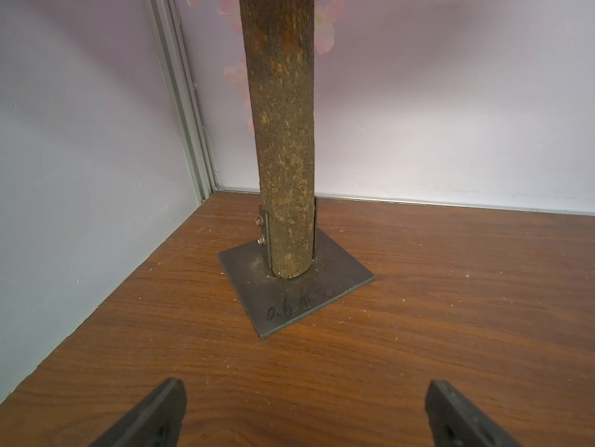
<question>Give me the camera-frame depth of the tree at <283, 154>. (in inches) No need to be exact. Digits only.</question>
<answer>8</answer>
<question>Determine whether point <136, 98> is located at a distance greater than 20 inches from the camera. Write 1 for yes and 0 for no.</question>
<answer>0</answer>
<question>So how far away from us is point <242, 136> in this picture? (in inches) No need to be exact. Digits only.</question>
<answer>18</answer>
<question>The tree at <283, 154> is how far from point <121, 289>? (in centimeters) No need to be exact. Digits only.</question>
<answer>24</answer>
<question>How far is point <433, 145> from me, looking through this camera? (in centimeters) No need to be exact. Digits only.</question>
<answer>40</answer>
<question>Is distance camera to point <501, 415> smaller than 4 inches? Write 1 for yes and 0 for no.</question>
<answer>0</answer>
